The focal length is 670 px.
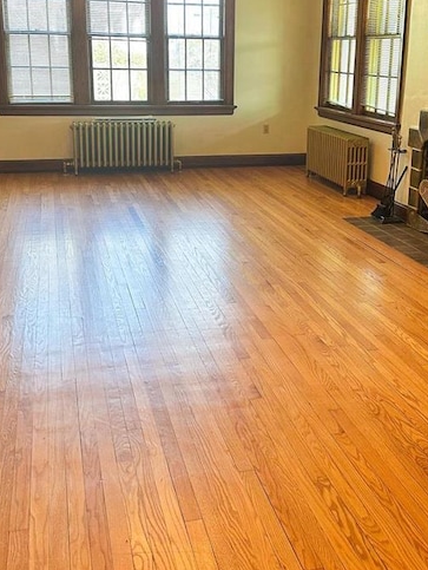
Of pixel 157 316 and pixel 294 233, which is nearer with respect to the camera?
pixel 157 316

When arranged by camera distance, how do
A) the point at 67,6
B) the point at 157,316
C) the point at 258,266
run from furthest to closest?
the point at 67,6, the point at 258,266, the point at 157,316

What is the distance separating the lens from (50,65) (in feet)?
25.3

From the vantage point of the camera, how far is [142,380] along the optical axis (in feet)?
10.6

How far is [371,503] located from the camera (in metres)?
2.41

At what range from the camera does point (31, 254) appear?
197 inches

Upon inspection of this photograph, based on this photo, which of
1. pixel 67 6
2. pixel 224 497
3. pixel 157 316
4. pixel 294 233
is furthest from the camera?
pixel 67 6

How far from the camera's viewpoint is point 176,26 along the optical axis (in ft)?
25.8

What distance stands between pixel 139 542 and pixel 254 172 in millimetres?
6355

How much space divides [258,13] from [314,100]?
4.24ft

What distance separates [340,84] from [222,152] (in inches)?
68.6

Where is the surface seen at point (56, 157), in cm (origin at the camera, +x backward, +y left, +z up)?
(-798, 189, 153)

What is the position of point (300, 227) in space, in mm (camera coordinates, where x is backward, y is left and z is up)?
(-5805, -747, 506)

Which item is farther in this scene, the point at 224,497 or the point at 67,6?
the point at 67,6

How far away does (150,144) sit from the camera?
8022mm

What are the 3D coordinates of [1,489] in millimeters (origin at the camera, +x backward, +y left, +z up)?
(-2482, 741, -704)

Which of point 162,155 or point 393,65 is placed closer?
point 393,65

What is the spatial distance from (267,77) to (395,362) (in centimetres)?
574

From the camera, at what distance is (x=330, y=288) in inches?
172

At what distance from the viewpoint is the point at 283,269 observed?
4722 mm

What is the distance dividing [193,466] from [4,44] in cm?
638

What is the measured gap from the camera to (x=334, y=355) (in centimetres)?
346

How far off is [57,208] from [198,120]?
268cm
